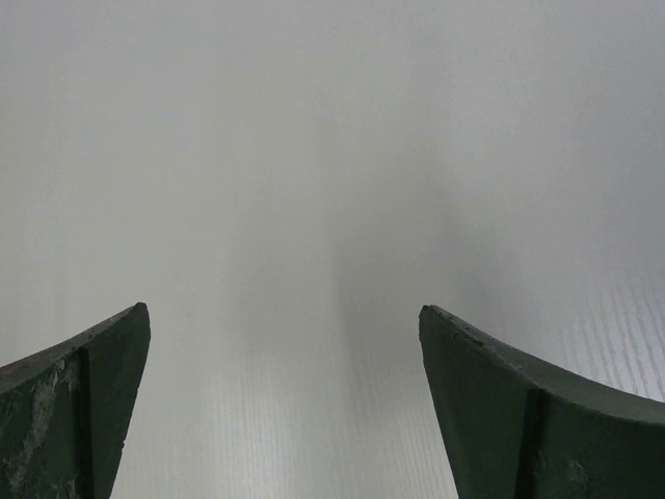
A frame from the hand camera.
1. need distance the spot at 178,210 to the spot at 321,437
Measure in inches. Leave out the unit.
7.1
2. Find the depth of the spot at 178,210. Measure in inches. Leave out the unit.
12.3
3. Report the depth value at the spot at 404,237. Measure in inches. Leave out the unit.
9.8
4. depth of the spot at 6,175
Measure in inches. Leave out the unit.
16.0
